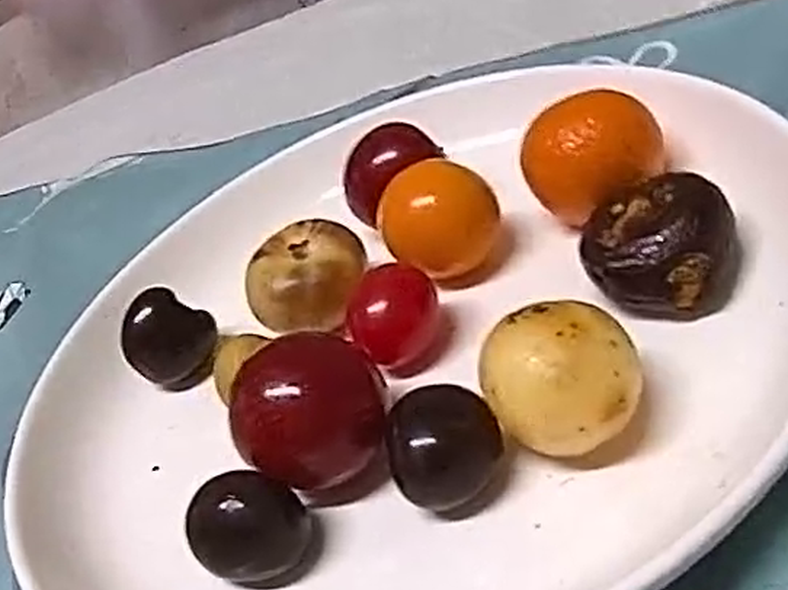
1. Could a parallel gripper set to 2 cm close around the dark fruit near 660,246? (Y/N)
N
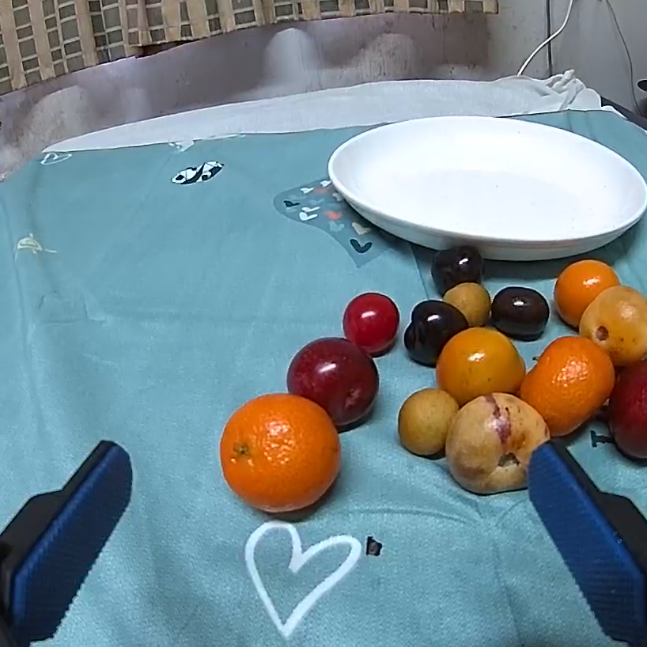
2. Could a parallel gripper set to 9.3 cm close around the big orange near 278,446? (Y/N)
Y
